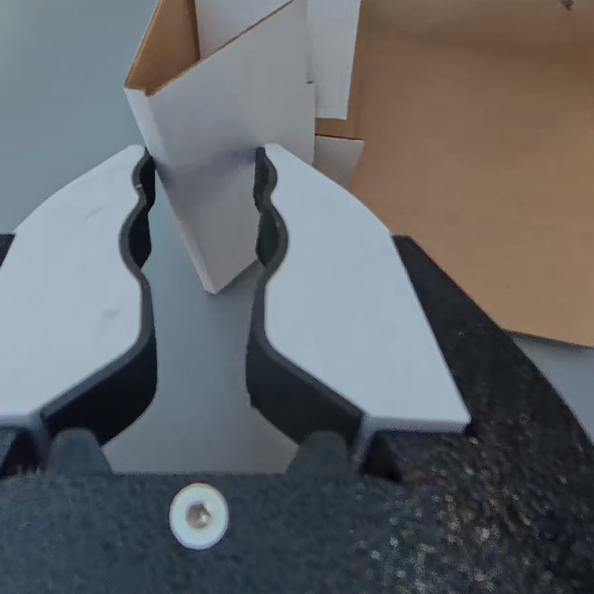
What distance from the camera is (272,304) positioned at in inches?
3.19

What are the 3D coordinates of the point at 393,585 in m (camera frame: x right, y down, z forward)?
(0.008, 0.025, 0.054)

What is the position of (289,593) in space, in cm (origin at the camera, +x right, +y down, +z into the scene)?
(-0.2, 2.6, 5.2)

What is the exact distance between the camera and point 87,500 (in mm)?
53

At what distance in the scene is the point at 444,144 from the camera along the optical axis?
0.751 feet

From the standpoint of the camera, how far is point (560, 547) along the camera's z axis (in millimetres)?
64

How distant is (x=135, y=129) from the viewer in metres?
0.208

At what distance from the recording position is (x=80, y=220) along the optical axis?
8.8 cm

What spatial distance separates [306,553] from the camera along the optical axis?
54 mm

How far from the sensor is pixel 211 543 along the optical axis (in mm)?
56

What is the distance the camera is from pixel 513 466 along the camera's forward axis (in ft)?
0.227
